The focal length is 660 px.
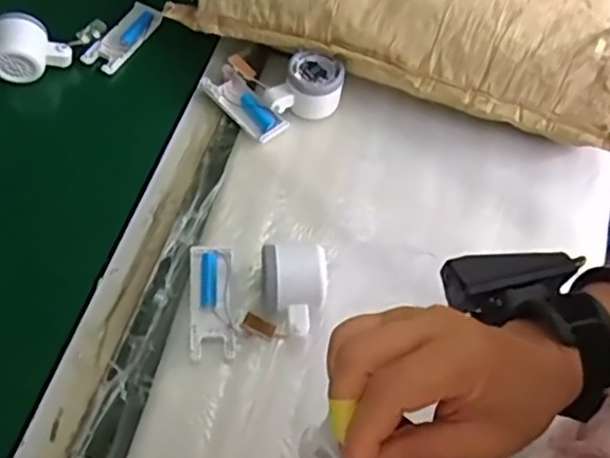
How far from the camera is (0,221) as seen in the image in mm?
814

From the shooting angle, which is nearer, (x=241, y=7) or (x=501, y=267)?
(x=501, y=267)

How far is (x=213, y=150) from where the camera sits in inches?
26.47

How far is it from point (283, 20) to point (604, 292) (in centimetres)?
41.8

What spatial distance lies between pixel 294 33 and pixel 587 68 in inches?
11.11

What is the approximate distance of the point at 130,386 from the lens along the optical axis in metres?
0.56

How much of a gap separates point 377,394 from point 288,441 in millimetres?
291

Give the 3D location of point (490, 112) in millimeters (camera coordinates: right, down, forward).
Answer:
(185, -116, 658)

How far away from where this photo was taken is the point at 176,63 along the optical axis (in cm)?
75.1

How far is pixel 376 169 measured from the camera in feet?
2.17

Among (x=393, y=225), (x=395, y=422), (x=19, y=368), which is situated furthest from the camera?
(x=19, y=368)

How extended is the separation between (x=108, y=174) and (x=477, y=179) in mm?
445

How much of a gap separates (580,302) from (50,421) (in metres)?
0.42

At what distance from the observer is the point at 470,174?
2.241 feet

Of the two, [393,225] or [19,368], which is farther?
[19,368]

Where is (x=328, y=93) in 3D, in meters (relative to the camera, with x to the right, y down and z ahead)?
(0.024, -0.138, 0.666)

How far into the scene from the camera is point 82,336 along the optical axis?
0.57 m

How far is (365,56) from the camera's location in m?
0.65

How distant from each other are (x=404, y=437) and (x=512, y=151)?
1.538ft

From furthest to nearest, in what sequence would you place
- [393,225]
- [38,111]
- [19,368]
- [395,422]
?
1. [19,368]
2. [38,111]
3. [393,225]
4. [395,422]

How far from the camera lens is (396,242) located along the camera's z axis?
2.038 ft

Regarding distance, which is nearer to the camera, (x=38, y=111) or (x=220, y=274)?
(x=220, y=274)

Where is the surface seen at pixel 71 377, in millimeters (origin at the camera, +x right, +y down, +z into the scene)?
(-199, 127, 557)
